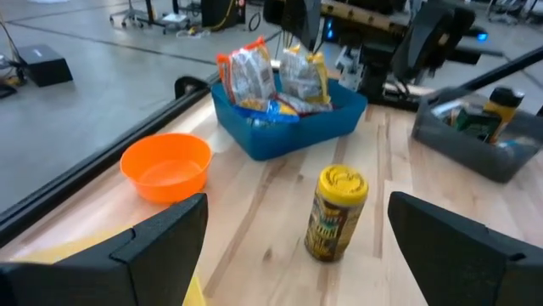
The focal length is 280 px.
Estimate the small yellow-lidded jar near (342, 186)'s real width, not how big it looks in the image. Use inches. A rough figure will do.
2 inches

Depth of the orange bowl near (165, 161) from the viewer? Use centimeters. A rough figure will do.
42 centimeters

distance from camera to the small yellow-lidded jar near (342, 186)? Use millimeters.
258 millimeters

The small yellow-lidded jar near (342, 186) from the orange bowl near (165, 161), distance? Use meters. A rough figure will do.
0.29 meters

